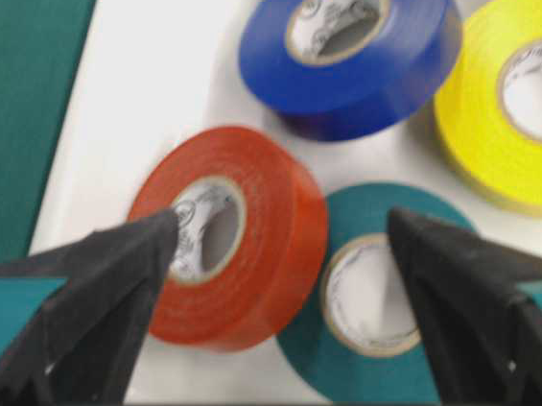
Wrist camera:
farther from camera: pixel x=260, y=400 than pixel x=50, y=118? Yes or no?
No.
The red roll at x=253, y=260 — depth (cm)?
17.8
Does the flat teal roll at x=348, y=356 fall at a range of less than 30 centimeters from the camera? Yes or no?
Yes.
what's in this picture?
Four rolls that look like tape, in blue, red, yellow and teal, sit close together on a pale surface, with dark gripper fingers at the lower left and right.
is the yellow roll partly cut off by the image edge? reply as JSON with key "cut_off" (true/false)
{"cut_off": true}
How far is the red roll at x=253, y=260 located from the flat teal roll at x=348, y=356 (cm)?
4.2
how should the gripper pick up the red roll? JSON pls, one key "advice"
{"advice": "Close gently on opposite sides of the outer rim and avoid bumping the neighbouring rolls."}
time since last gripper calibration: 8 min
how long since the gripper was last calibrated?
8 min
